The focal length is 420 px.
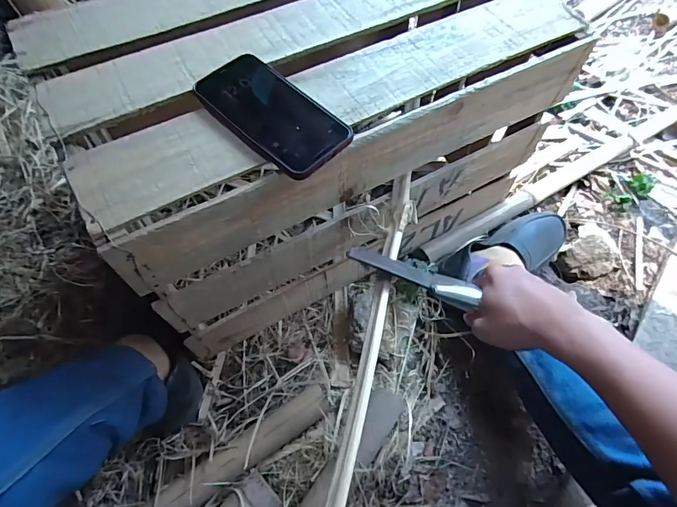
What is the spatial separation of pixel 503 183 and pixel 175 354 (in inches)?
23.06

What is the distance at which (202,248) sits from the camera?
421 millimetres

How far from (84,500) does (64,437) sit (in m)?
0.208

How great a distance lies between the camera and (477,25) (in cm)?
49.4

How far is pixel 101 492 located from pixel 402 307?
48.7cm

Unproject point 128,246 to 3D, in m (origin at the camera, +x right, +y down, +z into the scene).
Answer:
(-0.181, -0.006, 0.357)

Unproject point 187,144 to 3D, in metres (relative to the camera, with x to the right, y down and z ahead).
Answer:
(-0.144, -0.104, 0.395)

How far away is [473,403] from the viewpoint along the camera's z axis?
612mm

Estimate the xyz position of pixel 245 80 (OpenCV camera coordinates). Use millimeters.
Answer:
(-94, -175, 419)

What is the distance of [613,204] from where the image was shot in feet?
2.656

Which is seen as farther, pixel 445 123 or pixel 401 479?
pixel 401 479

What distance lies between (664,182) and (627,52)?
1.325 ft

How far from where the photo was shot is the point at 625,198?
0.806 metres

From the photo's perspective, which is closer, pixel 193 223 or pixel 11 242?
pixel 193 223

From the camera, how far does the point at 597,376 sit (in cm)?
33.4

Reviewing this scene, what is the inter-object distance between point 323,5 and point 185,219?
1.061ft

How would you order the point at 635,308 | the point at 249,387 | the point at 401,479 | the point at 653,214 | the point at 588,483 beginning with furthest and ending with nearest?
the point at 653,214
the point at 635,308
the point at 249,387
the point at 401,479
the point at 588,483

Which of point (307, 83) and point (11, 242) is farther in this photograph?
point (11, 242)

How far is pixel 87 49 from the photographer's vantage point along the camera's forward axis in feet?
1.526

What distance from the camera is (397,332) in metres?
0.632

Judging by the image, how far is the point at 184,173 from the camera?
38.1 centimetres

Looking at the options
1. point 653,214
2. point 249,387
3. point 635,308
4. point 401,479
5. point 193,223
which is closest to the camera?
point 193,223

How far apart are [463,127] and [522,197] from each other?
12.62 inches
